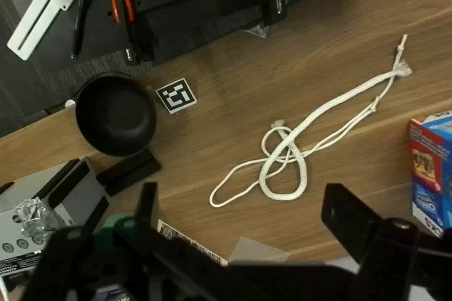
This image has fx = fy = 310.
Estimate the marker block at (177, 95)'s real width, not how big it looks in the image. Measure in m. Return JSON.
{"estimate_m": 0.068}
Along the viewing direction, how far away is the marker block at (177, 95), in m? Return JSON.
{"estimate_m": 0.651}
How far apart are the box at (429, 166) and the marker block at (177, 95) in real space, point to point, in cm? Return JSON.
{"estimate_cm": 51.4}
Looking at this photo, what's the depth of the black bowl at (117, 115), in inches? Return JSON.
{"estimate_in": 27.6}
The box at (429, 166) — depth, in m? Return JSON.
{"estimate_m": 0.600}
